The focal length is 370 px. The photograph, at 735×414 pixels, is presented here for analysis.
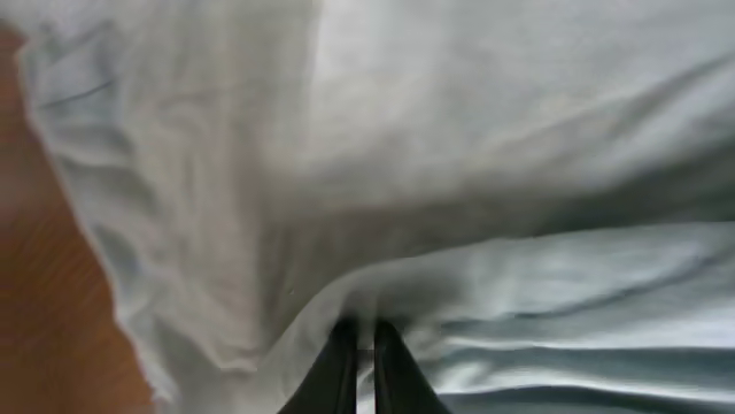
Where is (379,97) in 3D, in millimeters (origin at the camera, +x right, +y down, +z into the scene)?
(3, -30, 100)

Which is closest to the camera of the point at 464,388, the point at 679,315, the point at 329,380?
the point at 329,380

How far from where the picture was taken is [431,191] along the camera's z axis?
0.332 feet

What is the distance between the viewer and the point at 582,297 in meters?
0.096

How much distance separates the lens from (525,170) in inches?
3.64

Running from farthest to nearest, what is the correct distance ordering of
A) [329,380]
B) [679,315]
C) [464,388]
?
[464,388]
[679,315]
[329,380]

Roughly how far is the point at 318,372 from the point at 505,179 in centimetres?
6.4

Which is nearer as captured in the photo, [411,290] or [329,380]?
[329,380]

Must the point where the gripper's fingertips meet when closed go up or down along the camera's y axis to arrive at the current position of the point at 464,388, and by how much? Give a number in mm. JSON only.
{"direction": "down", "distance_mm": 20}

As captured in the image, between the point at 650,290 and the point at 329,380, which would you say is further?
the point at 650,290

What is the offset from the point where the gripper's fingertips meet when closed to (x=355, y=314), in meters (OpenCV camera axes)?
(-0.003, -0.003, 0.013)

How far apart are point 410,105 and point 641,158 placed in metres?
0.055

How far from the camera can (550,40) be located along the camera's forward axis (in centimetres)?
8.2

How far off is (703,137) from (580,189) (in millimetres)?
25

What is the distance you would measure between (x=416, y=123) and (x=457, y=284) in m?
0.045

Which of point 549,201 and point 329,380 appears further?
point 549,201

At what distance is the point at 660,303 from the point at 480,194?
0.160 ft

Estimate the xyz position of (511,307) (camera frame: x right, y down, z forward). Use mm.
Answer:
(39, 28, 102)

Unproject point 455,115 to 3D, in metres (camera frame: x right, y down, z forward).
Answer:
(0.022, -0.023, 0.095)

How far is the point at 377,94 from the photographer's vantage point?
0.328 feet

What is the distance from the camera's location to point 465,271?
0.101 meters

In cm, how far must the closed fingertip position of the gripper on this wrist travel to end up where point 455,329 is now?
2.7

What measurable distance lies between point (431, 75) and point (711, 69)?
5.7 centimetres

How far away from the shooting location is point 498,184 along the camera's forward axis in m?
0.096

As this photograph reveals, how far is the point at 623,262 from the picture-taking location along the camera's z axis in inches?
3.51

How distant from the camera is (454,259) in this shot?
101mm
